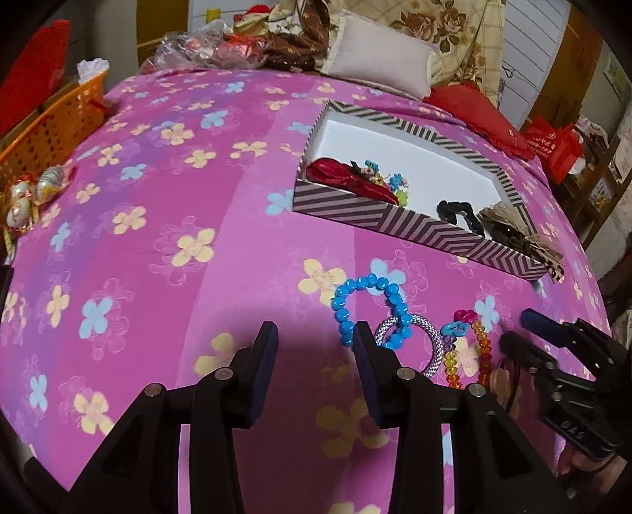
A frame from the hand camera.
**Question:** Which is farther out, the pink flowered bedspread at pixel (158, 205) or the point at (372, 151)?
**Answer:** the point at (372, 151)

**Question:** How far are the pink flowered bedspread at pixel (158, 205) and the point at (210, 409) from each other? A rough figure will do.
**Answer:** 21 cm

**Question:** Let me know the depth of the point at (188, 81). A rough figure will do.
**Answer:** 44 cm

